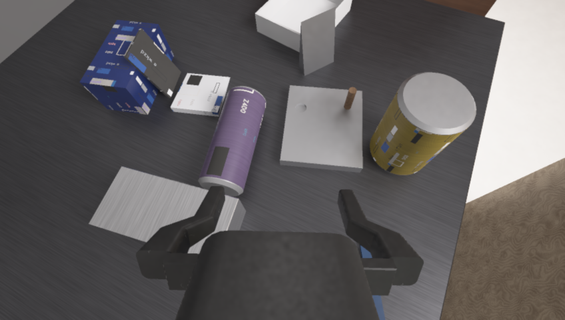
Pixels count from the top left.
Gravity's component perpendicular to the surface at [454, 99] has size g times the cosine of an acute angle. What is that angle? Approximately 0 degrees
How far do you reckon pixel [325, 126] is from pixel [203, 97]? Approximately 181 millimeters
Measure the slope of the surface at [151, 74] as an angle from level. Approximately 72 degrees
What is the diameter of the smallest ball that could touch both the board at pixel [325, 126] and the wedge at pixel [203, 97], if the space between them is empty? Approximately 94 millimeters
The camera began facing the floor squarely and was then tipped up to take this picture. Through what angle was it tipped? Approximately 25 degrees
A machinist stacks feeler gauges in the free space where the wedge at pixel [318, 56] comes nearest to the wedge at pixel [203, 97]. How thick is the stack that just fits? Approximately 107 millimeters
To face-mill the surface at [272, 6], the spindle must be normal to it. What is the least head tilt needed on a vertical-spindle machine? Approximately 90 degrees
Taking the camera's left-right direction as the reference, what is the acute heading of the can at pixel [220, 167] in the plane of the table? Approximately 79 degrees
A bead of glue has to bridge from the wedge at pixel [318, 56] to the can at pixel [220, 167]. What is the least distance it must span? Approximately 87 millimeters
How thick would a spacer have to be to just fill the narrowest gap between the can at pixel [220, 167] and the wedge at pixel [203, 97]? Approximately 18 millimeters
